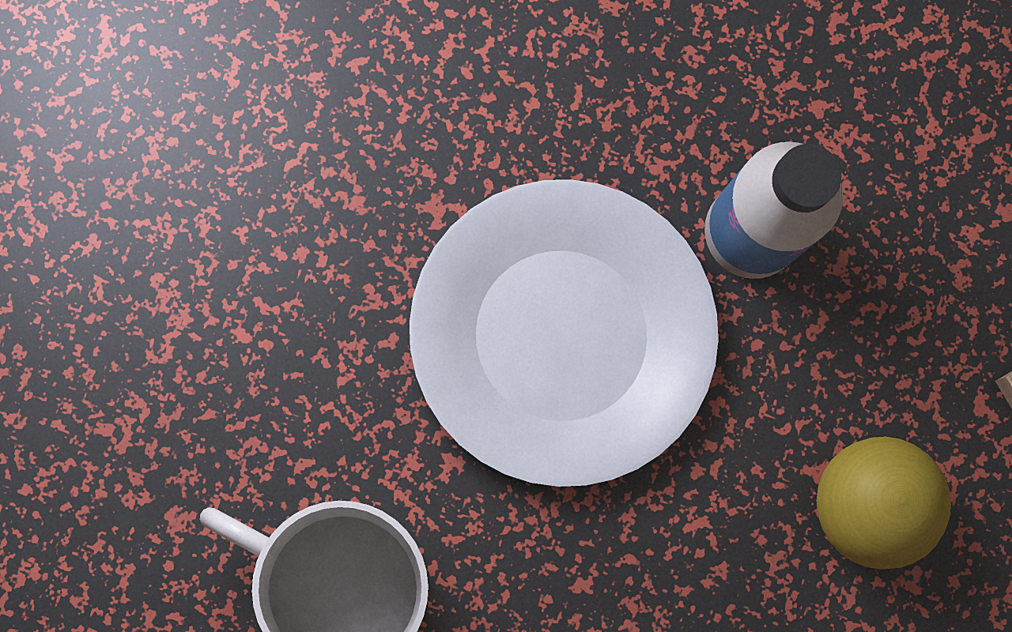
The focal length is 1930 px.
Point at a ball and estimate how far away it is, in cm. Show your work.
Pixel: (883, 502)
Edge pixels: (862, 440), (904, 566)
Size in pixels = √((904 - 862)² + (566 - 440)²) = 133 px
Real size ≈ 6.5 cm
Depth = focal length · real size / size in pixels = 1930 · 6.5 / 133 = 94.3 cm
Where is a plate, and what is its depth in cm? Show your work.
Pixel: (564, 332)
Edge pixels: (418, 284), (710, 381)
Size in pixels = √((710 - 418)² + (381 - 284)²) = 308 px
Real size ≈ 15.8 cm
Depth = focal length · real size / size in pixels = 1930 · 15.8 / 308 = 99.0 cm
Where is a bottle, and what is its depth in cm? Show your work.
Pixel: (775, 208)
Edge pixels: (741, 169), (809, 247)
Size in pixels = √((809 - 741)² + (247 - 169)²) = 103 px
Real size ≈ 5.0 cm
Depth = focal length · real size / size in pixels = 1930 · 5.0 / 103 = 93.7 cm
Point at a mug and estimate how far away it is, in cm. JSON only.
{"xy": [332, 570], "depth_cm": 98.1}
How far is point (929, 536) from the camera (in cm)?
95.3
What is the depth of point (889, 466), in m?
0.950
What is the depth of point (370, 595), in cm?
98.1
